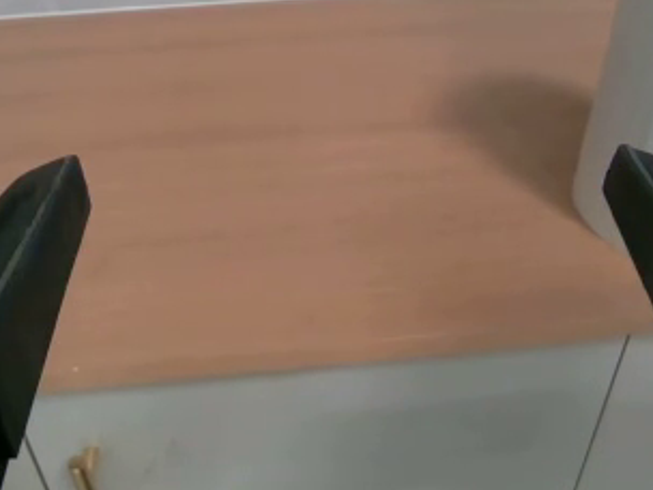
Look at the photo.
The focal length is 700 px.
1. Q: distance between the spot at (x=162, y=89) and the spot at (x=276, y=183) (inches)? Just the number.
8.2
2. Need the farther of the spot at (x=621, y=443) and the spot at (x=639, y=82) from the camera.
spot at (x=621, y=443)
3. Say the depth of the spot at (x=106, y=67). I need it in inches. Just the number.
28.6
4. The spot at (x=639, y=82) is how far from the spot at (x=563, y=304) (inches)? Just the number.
5.6
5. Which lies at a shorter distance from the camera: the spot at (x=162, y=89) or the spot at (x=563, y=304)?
spot at (x=563, y=304)
